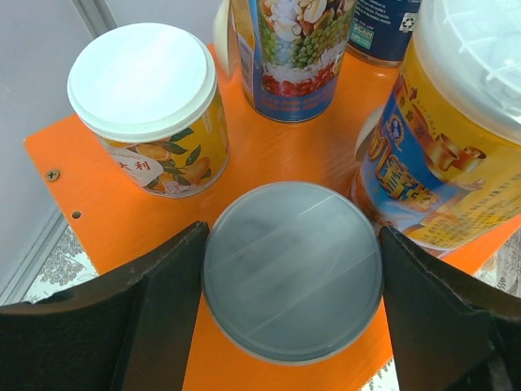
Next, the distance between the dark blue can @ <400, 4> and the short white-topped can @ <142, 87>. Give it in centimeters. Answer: approximately 16 cm
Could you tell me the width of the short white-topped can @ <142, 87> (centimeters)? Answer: approximately 7 cm
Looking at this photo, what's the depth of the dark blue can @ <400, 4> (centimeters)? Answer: approximately 22 cm
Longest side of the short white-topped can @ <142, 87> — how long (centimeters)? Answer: approximately 9 cm
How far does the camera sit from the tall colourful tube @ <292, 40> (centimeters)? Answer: approximately 18 cm
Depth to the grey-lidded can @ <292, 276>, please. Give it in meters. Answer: approximately 0.13 m
